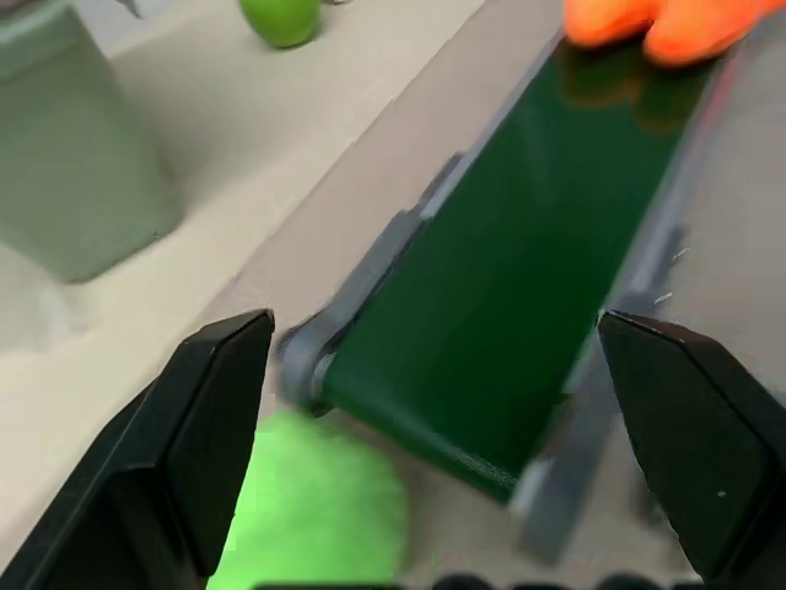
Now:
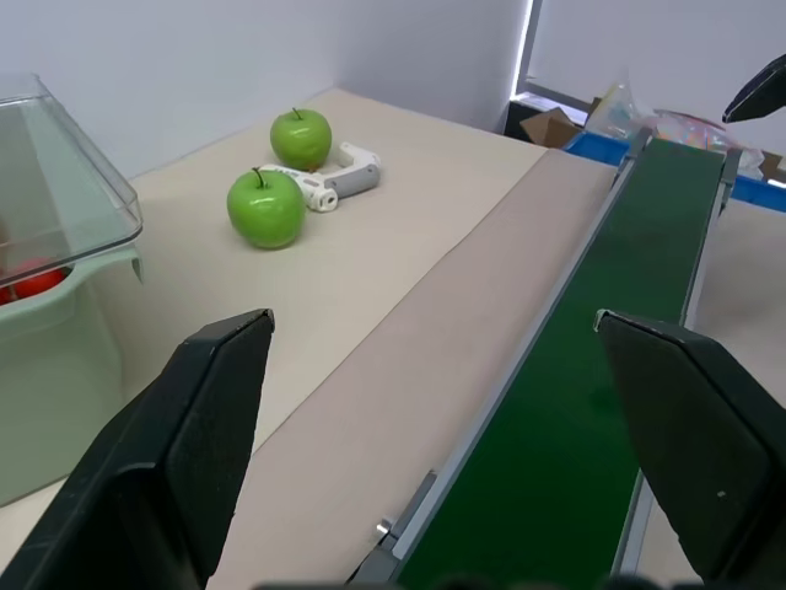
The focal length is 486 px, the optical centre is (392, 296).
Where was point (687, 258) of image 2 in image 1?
out of view
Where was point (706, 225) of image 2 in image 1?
out of view
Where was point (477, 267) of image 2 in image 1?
[508, 20]
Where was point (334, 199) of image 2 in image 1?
out of view
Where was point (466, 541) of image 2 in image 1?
[490, 201]
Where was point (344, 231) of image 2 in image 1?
[361, 19]
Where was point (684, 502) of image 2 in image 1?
on the gripper
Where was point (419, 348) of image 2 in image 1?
[448, 102]
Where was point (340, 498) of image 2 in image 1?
[377, 233]
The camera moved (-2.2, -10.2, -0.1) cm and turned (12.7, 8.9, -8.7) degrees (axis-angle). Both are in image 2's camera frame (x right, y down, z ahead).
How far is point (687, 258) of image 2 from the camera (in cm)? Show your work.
Match in image 1: out of view, so can't triangulate
Depth by eye: about 38.6 cm
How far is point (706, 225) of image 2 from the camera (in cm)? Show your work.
Match in image 1: out of view, so can't triangulate
Depth by eye: about 42.7 cm
